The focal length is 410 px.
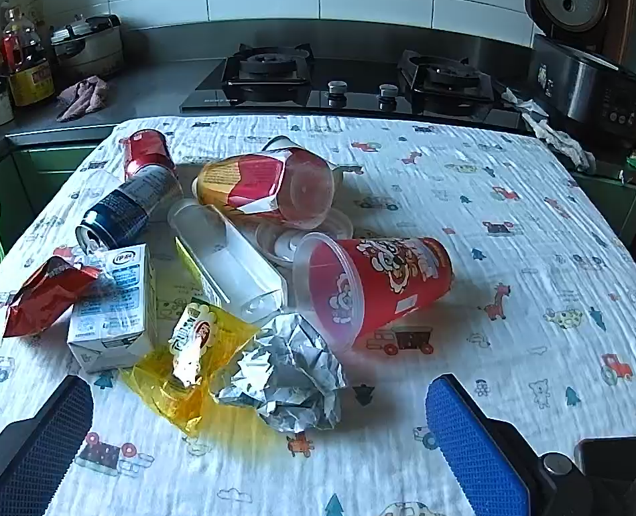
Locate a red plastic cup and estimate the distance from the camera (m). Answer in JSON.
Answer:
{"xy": [378, 284], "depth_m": 0.284}

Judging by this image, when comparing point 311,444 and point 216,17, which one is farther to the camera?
point 216,17

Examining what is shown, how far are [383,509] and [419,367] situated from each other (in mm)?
118

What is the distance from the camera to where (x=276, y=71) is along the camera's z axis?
2.880 ft

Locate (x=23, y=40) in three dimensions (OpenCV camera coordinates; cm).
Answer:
(-73.0, -57.7, 75.0)

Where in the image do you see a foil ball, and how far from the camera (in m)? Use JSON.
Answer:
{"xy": [291, 377], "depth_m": 0.247}

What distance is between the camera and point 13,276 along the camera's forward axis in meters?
0.361

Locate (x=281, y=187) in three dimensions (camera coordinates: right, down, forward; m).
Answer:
(-0.029, -0.058, 0.331)

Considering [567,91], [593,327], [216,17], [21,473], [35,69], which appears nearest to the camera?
[21,473]

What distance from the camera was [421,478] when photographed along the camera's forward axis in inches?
9.49

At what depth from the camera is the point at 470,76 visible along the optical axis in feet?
2.812

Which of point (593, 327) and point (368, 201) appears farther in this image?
point (368, 201)

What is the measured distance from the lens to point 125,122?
0.677 metres

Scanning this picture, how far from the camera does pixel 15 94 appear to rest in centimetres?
80.3

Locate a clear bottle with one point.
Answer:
(227, 260)

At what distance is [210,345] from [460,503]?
199 mm

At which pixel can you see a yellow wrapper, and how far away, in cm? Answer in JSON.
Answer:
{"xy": [190, 364], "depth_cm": 25.0}

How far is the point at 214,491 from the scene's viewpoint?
22.7 cm

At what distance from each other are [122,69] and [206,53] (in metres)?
0.264

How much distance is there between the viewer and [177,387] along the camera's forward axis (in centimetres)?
24.4

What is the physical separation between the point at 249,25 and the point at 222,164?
0.874 m
